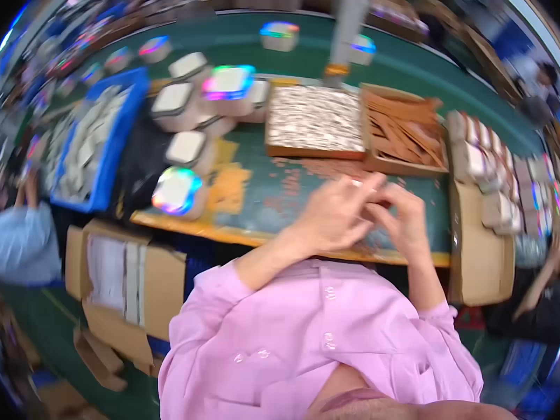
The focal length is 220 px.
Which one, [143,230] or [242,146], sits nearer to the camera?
[242,146]

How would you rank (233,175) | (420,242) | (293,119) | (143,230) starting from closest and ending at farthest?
(420,242), (293,119), (233,175), (143,230)

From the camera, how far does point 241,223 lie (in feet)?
1.402

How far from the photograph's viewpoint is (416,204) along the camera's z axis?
25.6 centimetres

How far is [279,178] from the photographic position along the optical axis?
0.437 metres

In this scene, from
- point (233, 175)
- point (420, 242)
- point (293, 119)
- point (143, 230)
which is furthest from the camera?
point (143, 230)

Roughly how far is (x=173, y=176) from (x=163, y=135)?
11.4 centimetres

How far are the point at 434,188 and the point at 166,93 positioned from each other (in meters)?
0.634

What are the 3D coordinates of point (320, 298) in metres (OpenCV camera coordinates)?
(0.056, 0.123, 0.277)

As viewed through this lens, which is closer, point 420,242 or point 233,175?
point 420,242

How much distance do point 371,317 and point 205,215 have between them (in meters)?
0.360

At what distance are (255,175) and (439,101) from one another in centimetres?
48.6

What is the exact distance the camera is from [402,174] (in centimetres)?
42.9

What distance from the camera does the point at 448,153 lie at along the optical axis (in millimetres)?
390

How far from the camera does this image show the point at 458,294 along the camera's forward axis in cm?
32.9

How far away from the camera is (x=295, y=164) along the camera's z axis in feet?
1.464

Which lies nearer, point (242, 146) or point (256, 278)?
point (256, 278)

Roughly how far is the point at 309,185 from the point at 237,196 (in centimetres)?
14.9

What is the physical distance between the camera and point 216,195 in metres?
0.441

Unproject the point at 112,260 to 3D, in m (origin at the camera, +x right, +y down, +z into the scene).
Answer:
(-0.644, 0.189, 0.620)

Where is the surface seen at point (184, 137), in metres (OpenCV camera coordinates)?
(-0.193, -0.147, 0.387)

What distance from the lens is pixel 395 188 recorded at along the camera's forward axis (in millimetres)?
274

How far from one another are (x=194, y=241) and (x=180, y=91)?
593 mm
